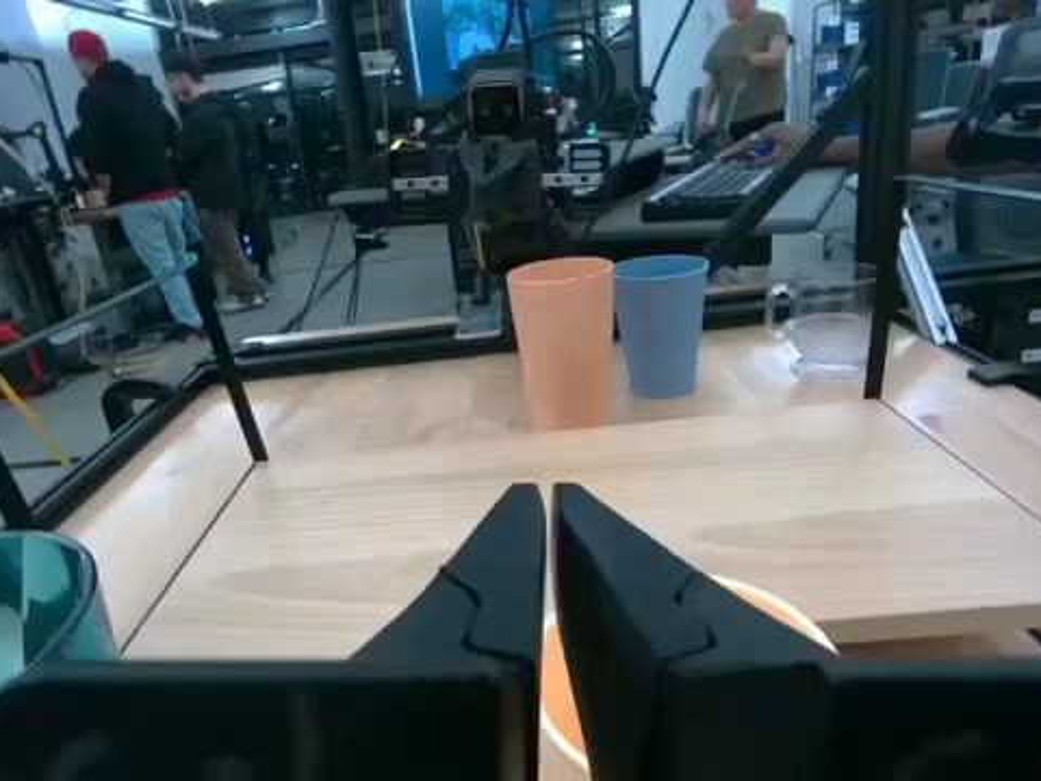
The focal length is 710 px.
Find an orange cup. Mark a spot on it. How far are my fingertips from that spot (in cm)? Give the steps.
Where the fingertips would meet: pixel (547, 521), depth ≈ 11.0 cm
Orange cup: pixel (560, 289), depth ≈ 48.5 cm
Forward = object depth - fingertip depth = 48.5 - 11.0 = 37.5 cm
Right of the fingertips ≈ 4.3 cm
Down from the fingertips ≈ -9.4 cm
Distance = √(forward² + right² + down²) = √(37.5² + 4.3² + (-9.4)²) = 38.9 cm
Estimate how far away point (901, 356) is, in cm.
60.6
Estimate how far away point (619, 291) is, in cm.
56.2
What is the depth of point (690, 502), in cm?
35.0
